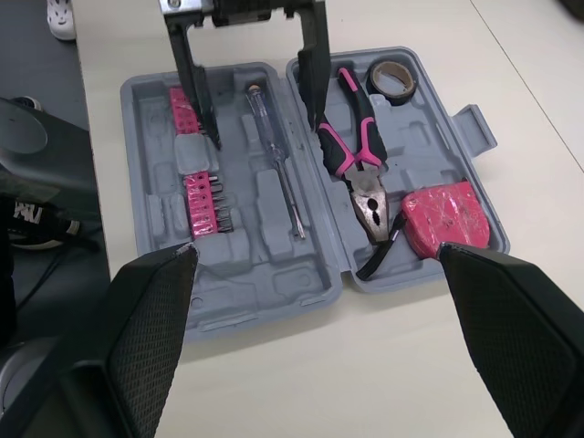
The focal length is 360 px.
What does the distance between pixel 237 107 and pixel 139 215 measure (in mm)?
114

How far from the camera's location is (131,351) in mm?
62

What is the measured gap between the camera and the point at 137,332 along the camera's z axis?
0.064 metres

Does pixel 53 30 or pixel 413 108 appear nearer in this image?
pixel 413 108

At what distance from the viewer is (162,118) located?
0.887ft

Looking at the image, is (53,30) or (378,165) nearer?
(378,165)

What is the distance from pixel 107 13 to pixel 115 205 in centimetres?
19.1

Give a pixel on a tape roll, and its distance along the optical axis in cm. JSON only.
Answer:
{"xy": [395, 78], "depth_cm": 31.4}

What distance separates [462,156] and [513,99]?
0.114 metres

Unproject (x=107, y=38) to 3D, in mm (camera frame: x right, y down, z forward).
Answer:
(-158, -157, 303)

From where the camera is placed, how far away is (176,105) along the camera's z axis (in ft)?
0.865

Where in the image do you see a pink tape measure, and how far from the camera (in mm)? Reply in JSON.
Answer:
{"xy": [449, 219], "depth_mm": 250}

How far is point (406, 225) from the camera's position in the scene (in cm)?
25.5

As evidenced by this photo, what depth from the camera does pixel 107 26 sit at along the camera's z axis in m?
0.307

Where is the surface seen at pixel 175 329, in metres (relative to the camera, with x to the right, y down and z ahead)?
(-0.027, 0.025, 0.082)

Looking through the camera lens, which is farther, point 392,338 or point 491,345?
point 392,338

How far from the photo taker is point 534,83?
1.139ft

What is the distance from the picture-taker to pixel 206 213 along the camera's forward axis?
234 millimetres

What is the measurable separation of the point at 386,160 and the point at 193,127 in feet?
0.482
